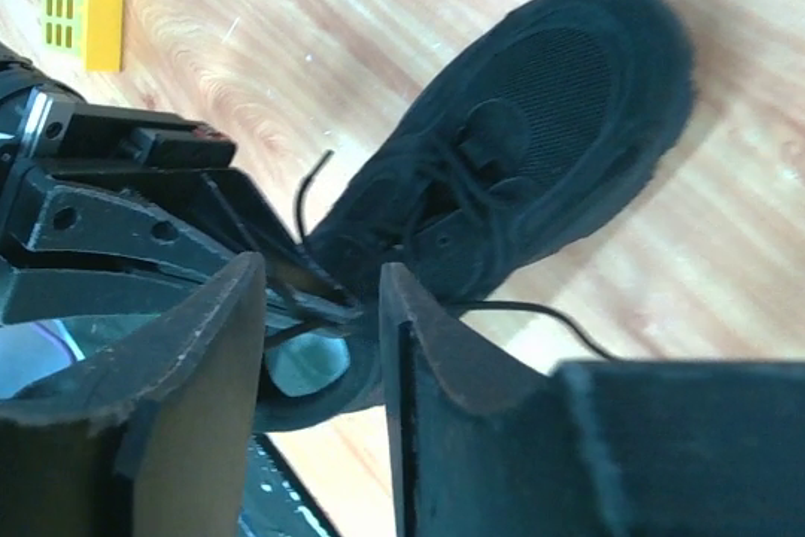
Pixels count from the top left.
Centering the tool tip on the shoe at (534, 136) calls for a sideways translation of 7.9 centimetres to the right.
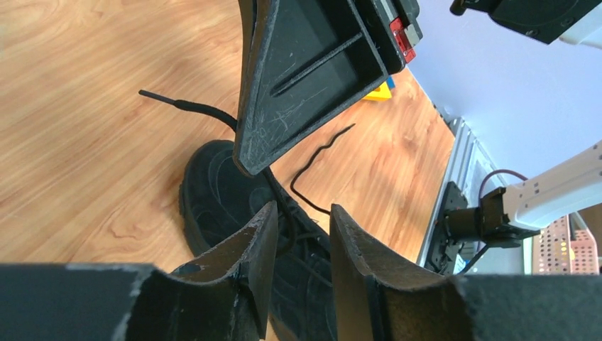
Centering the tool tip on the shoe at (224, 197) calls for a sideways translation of 7.2 centimetres to the left.
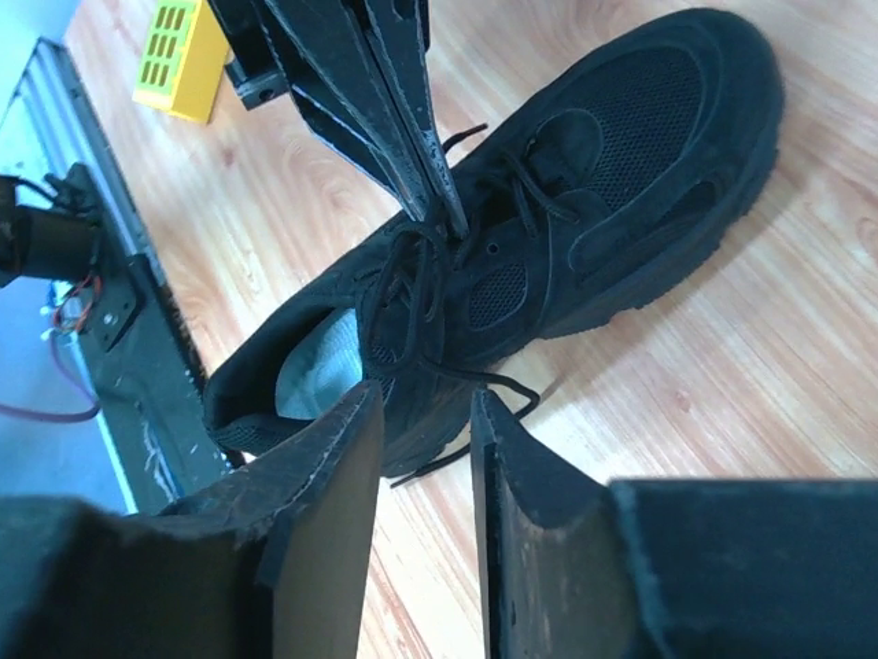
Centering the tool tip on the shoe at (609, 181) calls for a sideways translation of 6.3 centimetres to the right.
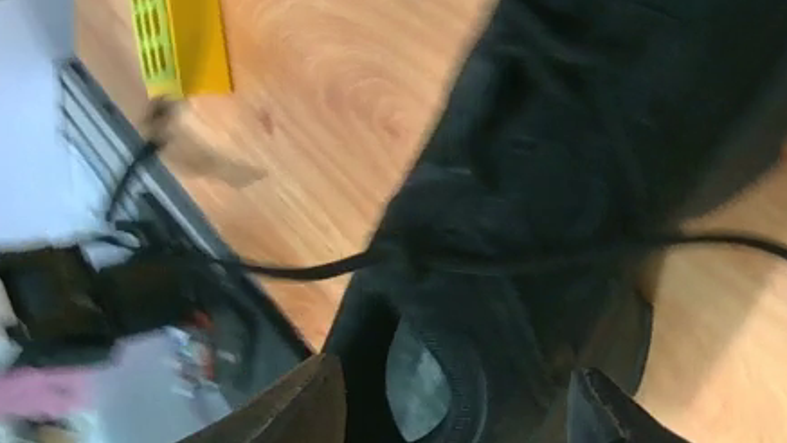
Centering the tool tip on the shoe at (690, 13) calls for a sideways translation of 5.2 centimetres to the right.
